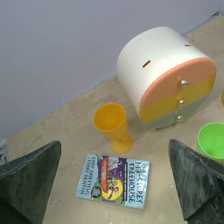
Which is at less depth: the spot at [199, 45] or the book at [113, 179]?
the book at [113, 179]
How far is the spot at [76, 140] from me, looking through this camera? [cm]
64.4 centimeters
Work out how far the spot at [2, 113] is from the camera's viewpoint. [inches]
25.9 inches
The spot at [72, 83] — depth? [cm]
72.0 centimeters
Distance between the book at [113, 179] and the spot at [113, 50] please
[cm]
47.6 centimeters
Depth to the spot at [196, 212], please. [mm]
91 millimeters
